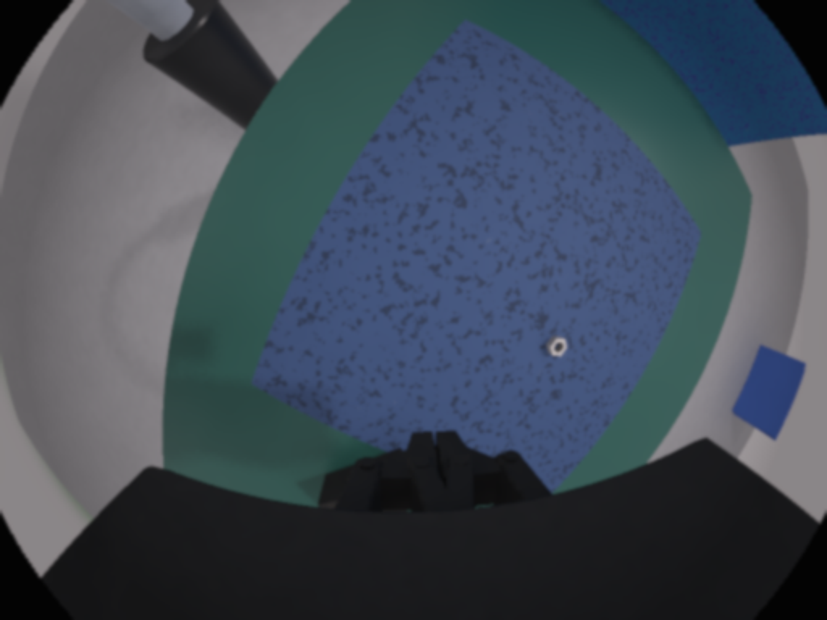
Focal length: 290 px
**In a straight line, how far is the nut at 553,343 from the fingertips? [centimetres]**
13.6 cm away.

**How far must I push the gripper forward so the fingertips line up with point 340,167? [centimetres]**
Point 340,167 is 9.4 cm ahead.

**Sideways and up-down adjustment to point the claw at point 331,157? [centimetres]**
5.6 cm left and 13.3 cm up, roughly.

